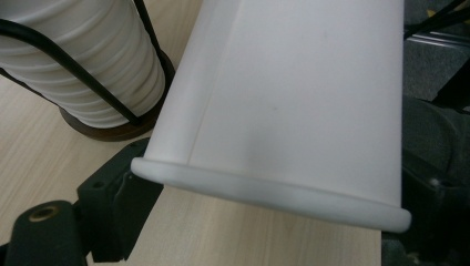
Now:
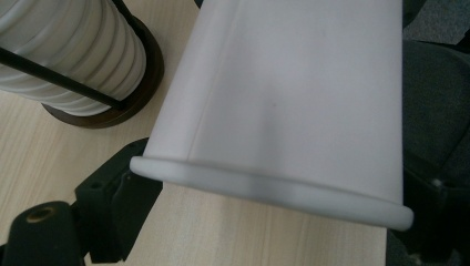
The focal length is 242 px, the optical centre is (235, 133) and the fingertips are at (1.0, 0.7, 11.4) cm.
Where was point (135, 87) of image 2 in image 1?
[152, 106]
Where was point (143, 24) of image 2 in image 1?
[167, 57]
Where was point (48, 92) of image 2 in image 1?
[77, 99]
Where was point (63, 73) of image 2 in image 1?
[99, 81]
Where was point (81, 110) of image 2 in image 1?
[100, 121]
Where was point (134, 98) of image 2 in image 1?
[149, 116]
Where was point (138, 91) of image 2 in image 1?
[153, 110]
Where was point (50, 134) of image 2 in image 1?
[63, 143]
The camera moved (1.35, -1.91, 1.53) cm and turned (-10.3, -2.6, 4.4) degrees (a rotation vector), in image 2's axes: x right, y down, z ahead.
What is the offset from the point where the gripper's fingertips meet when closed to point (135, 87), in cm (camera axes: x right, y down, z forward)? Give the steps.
In image 1: (152, 106)
Lens distortion: small
With the camera's turn undone = (152, 106) rotated by (10.3, 2.6, -4.4) degrees = (158, 68)
Parallax in x = 158 - 135 = 23 px
Pixels from centre = 158 - 235 = -77 px
Depth = (focal length × move right - pixels from centre × move ahead) / parallax = (242 × 1.35 - (-77) × 1.53) / 23 = (326.7 - (-117.81)) / 23 = 444.51 / 23 = 19.3 cm
Right of the camera = (x - centre x) × depth / focal length = (135 - 235) × 19.3 / 242 = -8.0 cm
Down from the camera = (y - centre y) × depth / focal length = (87 - 133) × 19.3 / 242 = -3.7 cm
Offset = (right, down, depth) - fingertips = (-8.0, -3.7, 19.3) - (1.0, 0.7, 11.4) = (-9.0, -4.4, 7.9) cm
Between the fingers? no
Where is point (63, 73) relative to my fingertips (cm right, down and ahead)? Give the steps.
In image 1: (99, 81)
Lens distortion: small
With the camera's turn undone = (99, 81) rotated by (10.3, 2.6, -4.4) degrees = (101, 46)
Parallax in x = 101 - 63 = 38 px
Pixels from centre = 101 - 235 = -134 px
Depth = (focal length × move right - pixels from centre × move ahead) / parallax = (242 × 1.35 - (-134) × 1.53) / 38 = (326.7 - (-205.02)) / 38 = 531.72 / 38 = 14.0 cm
Right of the camera ≈ -10.1 cm
Down from the camera ≈ -3.5 cm
Offset = (right, down, depth) - fingertips = (-10.1, -3.5, 14.0) - (1.0, 0.7, 11.4) = (-11.1, -4.2, 2.6) cm
Between the fingers? no
